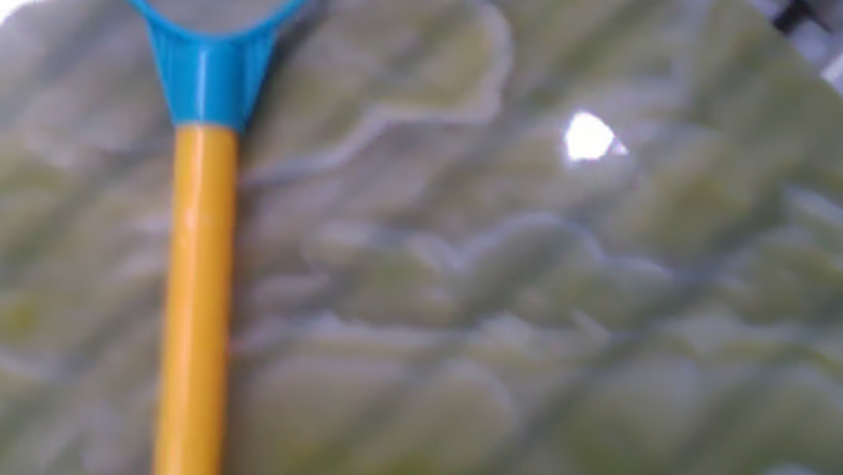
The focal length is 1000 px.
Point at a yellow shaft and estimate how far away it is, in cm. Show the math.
Pixel: (202, 205)
Endpoints: (167, 325), (227, 330)
Apparent span = √((227 − 167)² + (330 − 325)²) = 60 px
Real span ≈ 1.8 cm
Depth = focal length × real span ÷ apparent span = 1000 × 1.8 ÷ 60 = 30.0 cm
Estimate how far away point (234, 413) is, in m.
0.325
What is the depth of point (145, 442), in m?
0.323
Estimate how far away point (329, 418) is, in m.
0.326
